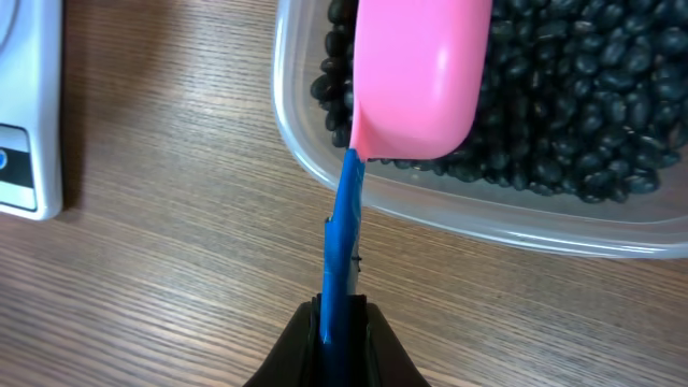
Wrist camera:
Of point x=631, y=227 and point x=40, y=339, is the latter farther from the camera? Return a boolean. True
How far is point x=69, y=211 from where the picture was taken? Reply in plain English. Close to 0.241 m.
How much distance separates the camera from point x=563, y=186? Reply in plain English. It's roughly 0.134 m from the lens.
How far is point x=560, y=196 from where the picture was taken? Reply in plain English. 0.138 m from the camera.
